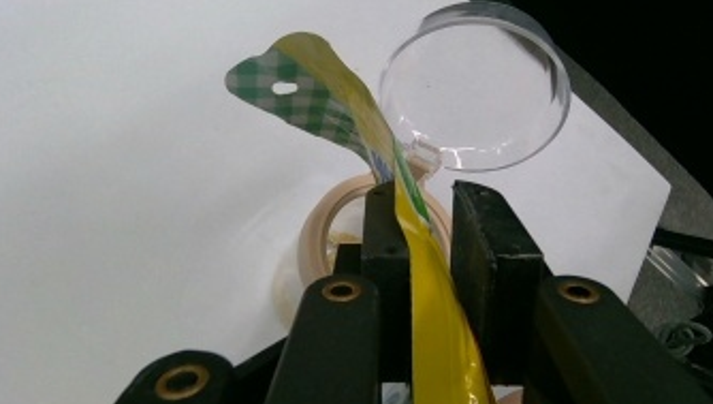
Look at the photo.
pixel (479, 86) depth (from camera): 7.8 in
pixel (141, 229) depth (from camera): 10.8 in
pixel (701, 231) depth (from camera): 54.3 in
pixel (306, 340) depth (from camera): 2.5 in
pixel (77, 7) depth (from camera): 12.3 in
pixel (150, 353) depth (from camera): 9.9 in
